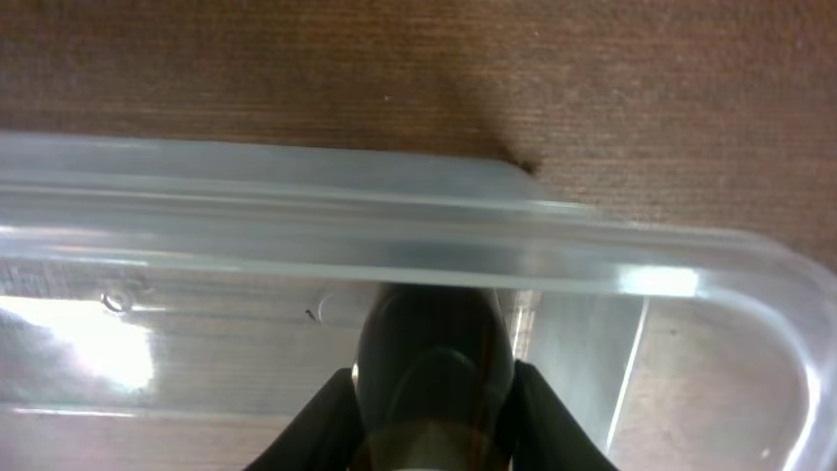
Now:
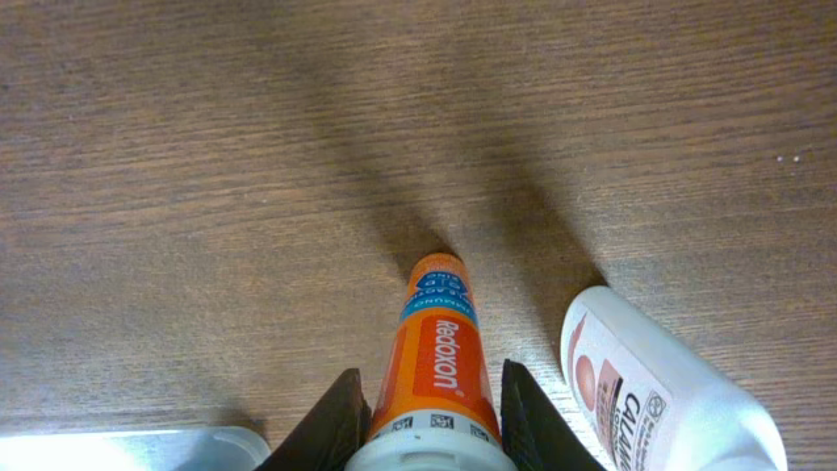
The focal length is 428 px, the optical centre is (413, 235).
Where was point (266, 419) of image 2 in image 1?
[540, 161]
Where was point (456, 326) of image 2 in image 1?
out of view
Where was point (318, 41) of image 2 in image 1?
out of view
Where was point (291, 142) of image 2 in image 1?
out of view
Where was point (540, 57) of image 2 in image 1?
out of view
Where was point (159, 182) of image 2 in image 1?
out of view
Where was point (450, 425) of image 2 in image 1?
moved
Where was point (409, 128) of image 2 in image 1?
out of view
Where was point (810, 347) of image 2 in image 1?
out of view
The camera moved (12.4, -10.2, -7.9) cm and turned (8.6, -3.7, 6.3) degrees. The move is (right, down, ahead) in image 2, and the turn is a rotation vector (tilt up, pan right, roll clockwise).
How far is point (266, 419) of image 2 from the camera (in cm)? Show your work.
In image 1: (540, 161)
Lens distortion: small
With the camera's turn undone = (540, 161) rotated by (-8.6, 3.7, -6.3) degrees = (563, 210)
Disparity in x = 563 − 266 = 297 px
Pixels from centre = 563 − 413 = 150 px
Depth = (focal length × move right − pixels from centre × move ahead) ÷ disparity = (428 × 12.4 − 150 × (-7.9)) ÷ 297 = (5307.2 − (-1185)) ÷ 297 = 6492.2 ÷ 297 = 21.9 cm
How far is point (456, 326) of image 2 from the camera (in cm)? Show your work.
In image 1: out of view, so can't triangulate
Depth ≈ 11.1 cm
